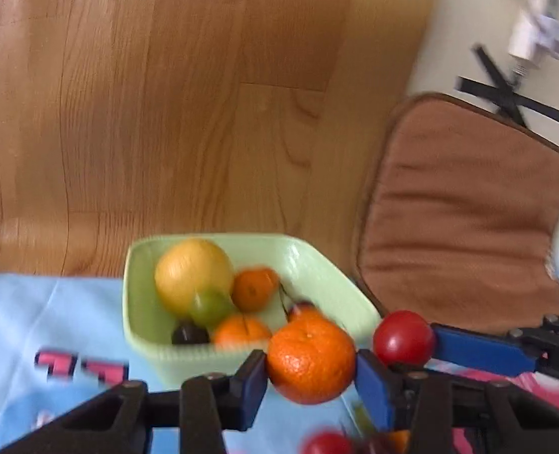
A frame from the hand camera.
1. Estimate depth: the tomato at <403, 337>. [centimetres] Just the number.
15.4
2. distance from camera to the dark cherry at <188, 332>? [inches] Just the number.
9.4
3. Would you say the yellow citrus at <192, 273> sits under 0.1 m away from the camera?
No
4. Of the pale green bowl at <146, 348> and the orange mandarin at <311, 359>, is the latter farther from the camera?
No
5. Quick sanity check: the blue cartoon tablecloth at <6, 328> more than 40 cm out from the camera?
No
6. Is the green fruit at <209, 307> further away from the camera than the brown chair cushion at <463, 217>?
No
